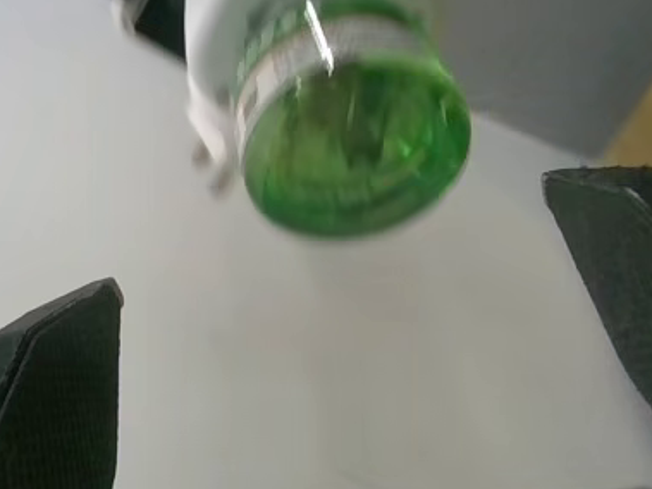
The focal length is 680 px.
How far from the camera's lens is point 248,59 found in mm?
146

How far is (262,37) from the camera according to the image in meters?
0.143

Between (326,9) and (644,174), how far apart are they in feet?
0.245

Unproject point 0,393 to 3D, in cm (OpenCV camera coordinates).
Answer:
(-3.6, 1.6, 7.2)

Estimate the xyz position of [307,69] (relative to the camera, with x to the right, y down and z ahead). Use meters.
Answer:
(-0.004, -0.033, 0.126)

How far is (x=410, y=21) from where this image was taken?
0.143m

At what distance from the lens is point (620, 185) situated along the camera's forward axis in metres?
0.088

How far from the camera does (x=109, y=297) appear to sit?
105 mm

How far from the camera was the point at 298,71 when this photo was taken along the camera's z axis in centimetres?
12.7

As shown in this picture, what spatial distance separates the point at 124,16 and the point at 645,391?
0.219 meters

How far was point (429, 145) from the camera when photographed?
144 millimetres

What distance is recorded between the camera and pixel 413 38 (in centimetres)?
13.7
